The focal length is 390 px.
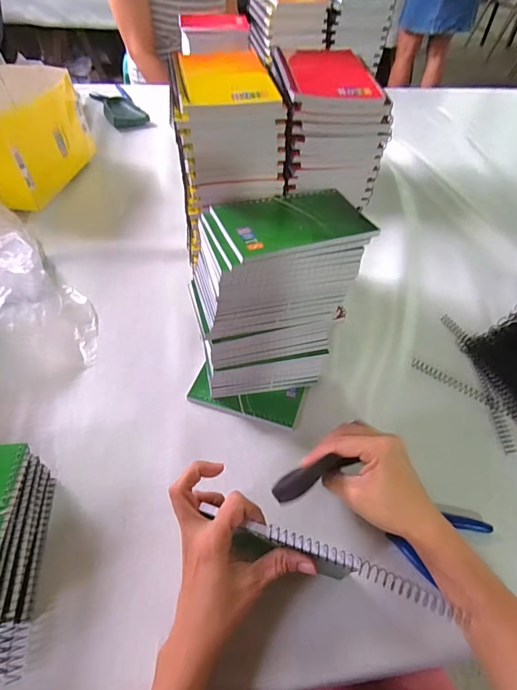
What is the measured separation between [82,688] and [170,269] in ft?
1.55

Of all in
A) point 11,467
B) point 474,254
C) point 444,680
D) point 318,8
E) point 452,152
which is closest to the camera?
point 11,467

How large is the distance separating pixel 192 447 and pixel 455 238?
560mm

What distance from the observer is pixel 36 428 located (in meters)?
0.43

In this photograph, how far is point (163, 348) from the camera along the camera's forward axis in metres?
0.51

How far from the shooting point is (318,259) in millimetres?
338

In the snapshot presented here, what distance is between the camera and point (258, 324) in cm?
38.0

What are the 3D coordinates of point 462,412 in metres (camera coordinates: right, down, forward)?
(0.241, 0.079, 0.450)

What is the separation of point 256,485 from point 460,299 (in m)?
0.42

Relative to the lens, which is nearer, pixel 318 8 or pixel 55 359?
pixel 55 359

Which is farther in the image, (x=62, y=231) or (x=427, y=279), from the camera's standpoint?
(x=62, y=231)

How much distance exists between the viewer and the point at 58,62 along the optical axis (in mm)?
1991

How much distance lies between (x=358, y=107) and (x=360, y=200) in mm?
88

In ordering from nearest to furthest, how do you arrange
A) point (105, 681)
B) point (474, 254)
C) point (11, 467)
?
point (105, 681) < point (11, 467) < point (474, 254)

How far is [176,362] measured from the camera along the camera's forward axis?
493mm

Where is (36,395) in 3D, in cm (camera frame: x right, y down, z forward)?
(-25.8, 5.9, 45.7)

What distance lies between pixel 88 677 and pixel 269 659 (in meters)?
0.14

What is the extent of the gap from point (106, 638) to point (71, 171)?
71.9 cm

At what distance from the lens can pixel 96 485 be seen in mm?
393

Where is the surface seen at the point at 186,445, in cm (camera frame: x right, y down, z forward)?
(-8.0, 11.2, 42.8)

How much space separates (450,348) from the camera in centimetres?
51.7

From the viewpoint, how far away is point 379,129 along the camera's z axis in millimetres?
357

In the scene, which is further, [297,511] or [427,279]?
[427,279]
